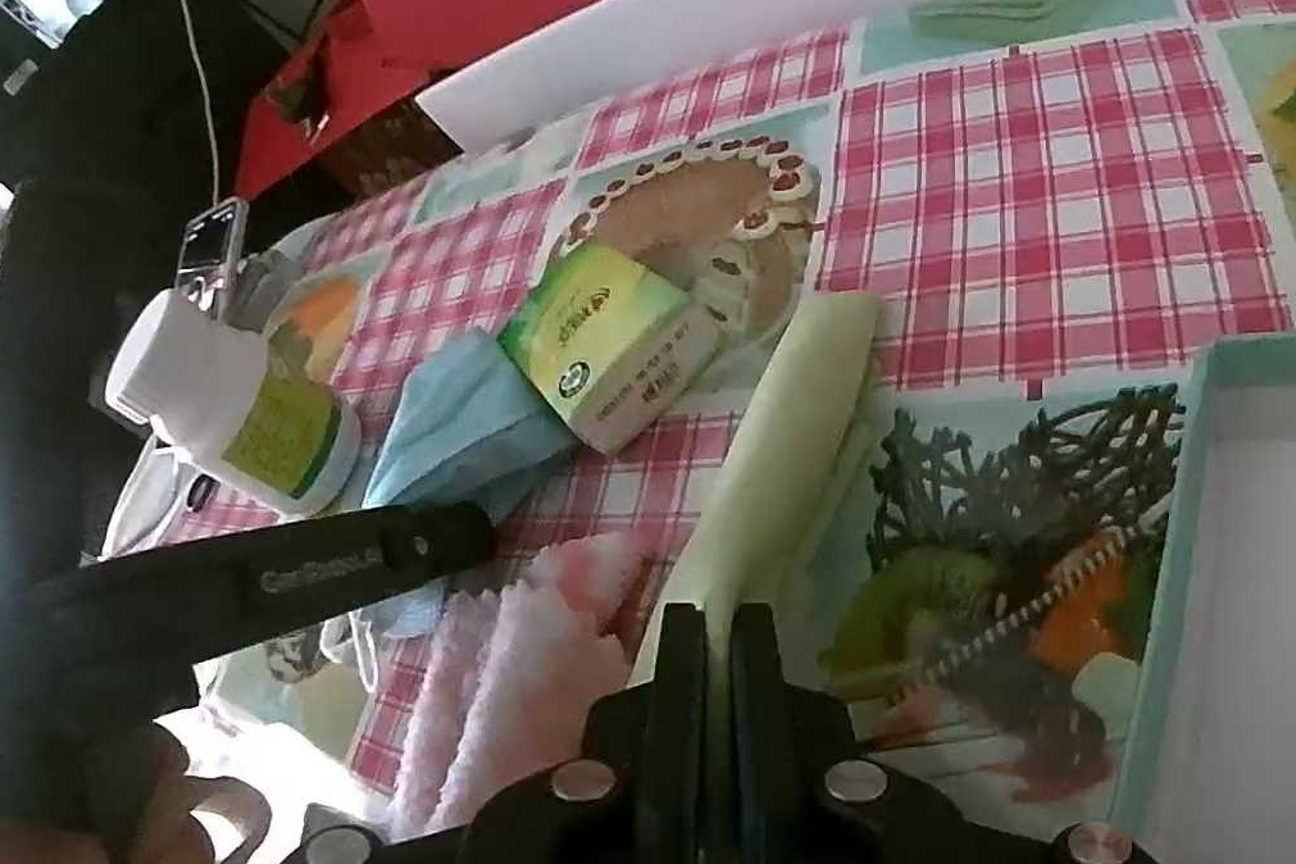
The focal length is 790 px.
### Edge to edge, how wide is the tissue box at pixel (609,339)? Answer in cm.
4.4cm

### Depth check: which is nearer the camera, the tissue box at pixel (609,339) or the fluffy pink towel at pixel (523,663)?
The fluffy pink towel

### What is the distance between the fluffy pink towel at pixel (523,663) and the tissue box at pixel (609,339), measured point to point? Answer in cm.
8.7cm

